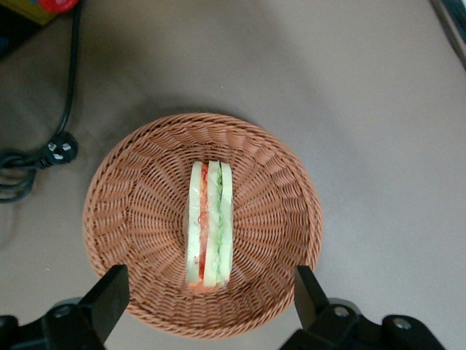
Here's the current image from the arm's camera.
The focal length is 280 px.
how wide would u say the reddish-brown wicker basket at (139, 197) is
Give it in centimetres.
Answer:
Around 29.1 centimetres, I'd say.
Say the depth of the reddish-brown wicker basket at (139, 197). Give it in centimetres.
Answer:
Depth: 38.0 centimetres.
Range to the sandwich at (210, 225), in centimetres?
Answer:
It's roughly 30.2 centimetres from the lens.
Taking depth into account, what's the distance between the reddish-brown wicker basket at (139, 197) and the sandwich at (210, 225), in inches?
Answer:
I get 5.1 inches.
